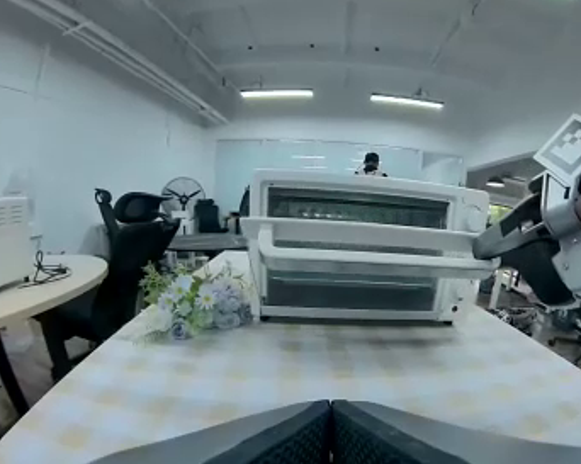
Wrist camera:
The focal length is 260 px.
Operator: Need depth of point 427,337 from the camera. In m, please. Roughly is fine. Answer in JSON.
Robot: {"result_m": 0.41}
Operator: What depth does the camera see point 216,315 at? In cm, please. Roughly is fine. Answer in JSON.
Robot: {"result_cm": 44}
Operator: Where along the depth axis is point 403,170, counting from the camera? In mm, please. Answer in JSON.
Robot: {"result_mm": 5126}
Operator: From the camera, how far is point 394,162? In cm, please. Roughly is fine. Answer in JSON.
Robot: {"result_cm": 515}
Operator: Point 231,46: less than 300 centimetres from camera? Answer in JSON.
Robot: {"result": false}
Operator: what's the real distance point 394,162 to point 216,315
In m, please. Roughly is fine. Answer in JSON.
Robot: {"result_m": 5.50}
